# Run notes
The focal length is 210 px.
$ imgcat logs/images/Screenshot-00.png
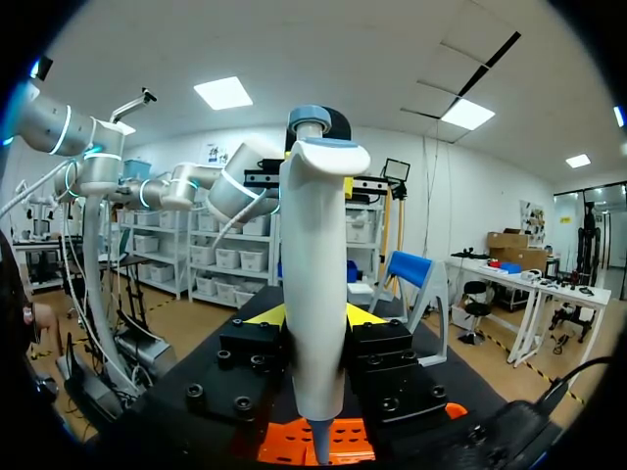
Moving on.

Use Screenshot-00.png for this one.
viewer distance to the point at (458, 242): 267 centimetres.
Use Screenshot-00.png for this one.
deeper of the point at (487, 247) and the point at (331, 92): The point at (487, 247).
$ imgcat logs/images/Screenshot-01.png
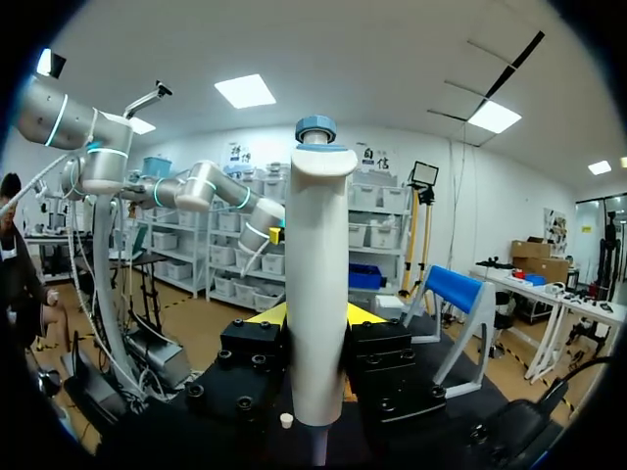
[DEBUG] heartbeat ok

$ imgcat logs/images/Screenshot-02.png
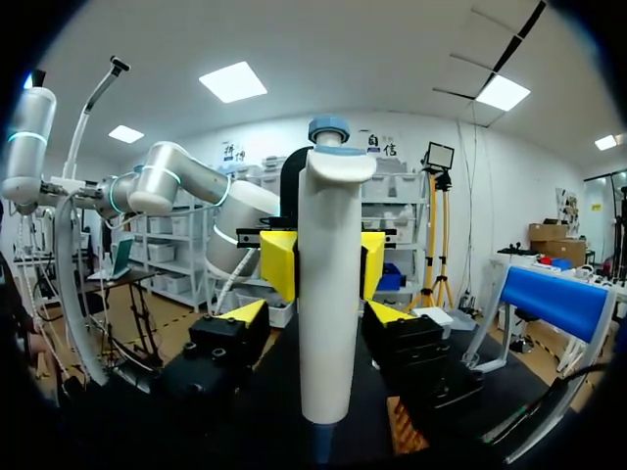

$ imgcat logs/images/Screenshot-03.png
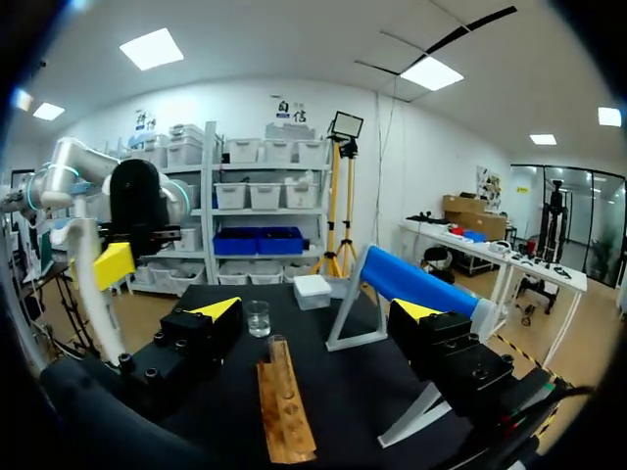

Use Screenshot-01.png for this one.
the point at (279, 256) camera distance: 223 centimetres.
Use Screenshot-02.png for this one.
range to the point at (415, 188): 174 centimetres.
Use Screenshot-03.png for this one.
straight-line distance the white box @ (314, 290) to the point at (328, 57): 229 centimetres.
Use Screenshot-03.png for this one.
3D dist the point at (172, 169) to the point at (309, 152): 132 centimetres.
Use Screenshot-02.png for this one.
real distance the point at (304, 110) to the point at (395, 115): 120 centimetres.
